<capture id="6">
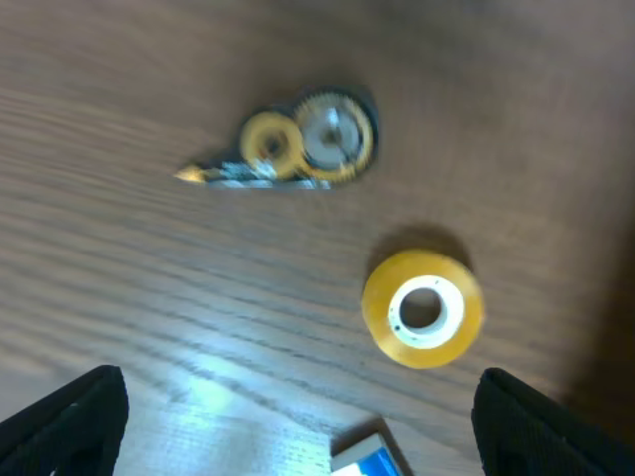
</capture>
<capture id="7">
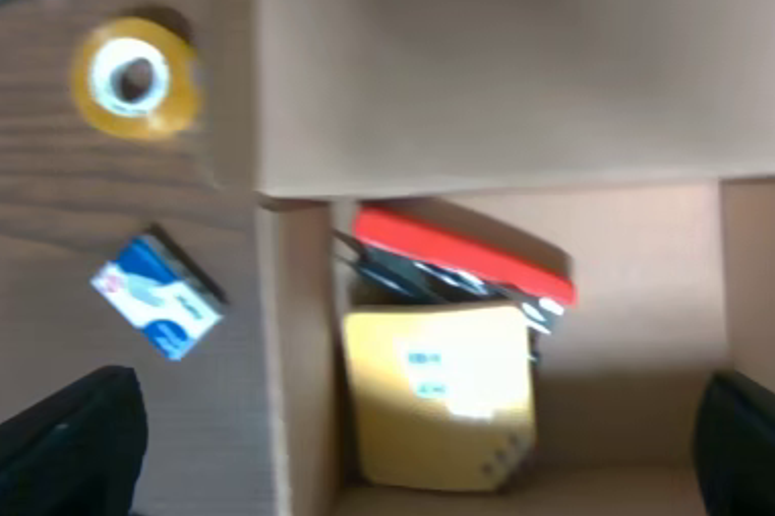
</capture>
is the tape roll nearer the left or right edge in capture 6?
right
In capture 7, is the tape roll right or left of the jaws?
left
